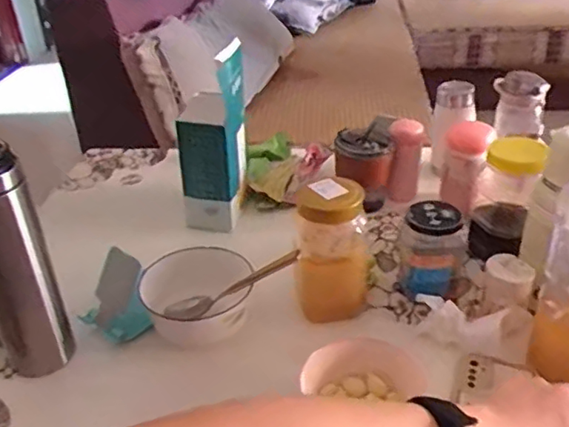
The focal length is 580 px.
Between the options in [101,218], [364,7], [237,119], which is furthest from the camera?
[364,7]

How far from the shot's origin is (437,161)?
97.4 centimetres

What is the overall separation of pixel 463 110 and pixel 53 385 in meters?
0.707

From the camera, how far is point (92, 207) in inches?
37.45

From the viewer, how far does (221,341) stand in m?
0.660

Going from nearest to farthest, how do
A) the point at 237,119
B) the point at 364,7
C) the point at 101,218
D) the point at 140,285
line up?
the point at 140,285 → the point at 237,119 → the point at 101,218 → the point at 364,7

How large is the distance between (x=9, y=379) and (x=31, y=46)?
7.533 feet

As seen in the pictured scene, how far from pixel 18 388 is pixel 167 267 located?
20.9cm

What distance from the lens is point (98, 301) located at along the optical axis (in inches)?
27.35

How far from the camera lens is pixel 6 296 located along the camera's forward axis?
61.4 cm

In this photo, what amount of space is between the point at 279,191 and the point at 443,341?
0.385 metres

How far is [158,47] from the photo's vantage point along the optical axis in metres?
1.350

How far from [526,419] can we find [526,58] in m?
2.142

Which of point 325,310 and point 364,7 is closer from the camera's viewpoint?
point 325,310

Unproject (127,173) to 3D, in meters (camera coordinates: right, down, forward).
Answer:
(-0.286, -0.073, 1.045)

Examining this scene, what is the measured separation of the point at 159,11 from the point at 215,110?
0.999 meters

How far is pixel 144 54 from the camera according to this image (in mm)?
1299

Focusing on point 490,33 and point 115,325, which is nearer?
point 115,325

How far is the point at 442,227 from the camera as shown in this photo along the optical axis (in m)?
0.664

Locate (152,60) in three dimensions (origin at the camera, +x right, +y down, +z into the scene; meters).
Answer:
(-0.303, -0.350, 1.319)

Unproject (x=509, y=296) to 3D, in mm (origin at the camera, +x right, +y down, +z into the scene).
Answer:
(240, 88, 628)

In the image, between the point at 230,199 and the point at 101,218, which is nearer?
the point at 230,199

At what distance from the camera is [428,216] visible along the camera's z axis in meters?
0.687
